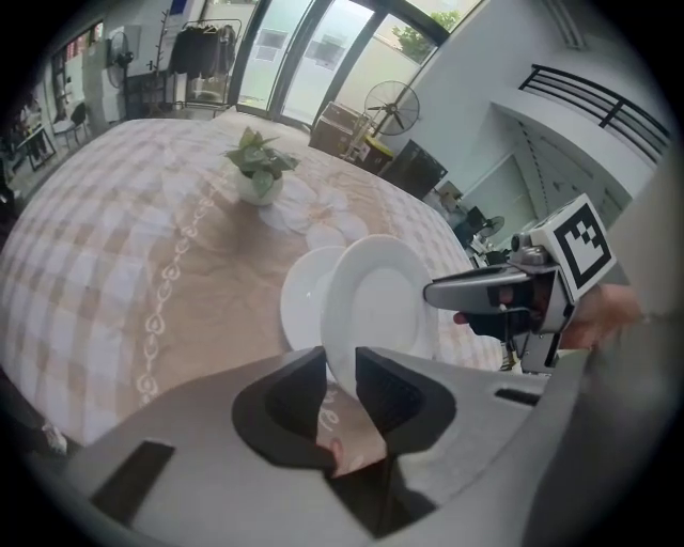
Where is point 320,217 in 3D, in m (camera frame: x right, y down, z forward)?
(-0.025, -0.077, 0.234)

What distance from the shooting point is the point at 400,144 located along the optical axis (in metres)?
2.084

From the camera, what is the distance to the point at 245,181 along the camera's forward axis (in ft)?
0.505

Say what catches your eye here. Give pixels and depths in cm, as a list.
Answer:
- small potted plant [258, 172]: 14.2 cm

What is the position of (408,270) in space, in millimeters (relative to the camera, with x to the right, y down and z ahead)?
(75, 2, 159)

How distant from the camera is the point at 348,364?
0.116 metres

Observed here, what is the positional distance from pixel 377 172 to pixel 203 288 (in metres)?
2.622

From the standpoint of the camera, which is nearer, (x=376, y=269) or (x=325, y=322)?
(x=325, y=322)

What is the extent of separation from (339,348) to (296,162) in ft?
0.666

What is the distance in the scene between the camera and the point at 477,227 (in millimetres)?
2948

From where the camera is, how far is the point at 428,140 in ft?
6.500

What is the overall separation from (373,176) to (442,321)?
0.423 metres

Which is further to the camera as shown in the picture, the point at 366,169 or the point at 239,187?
the point at 366,169

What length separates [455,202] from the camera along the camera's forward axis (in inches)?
105.00

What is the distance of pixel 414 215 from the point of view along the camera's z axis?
1.381ft

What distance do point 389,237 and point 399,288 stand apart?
0.170ft

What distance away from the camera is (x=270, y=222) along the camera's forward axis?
7.47 inches

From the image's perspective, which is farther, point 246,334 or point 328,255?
point 328,255
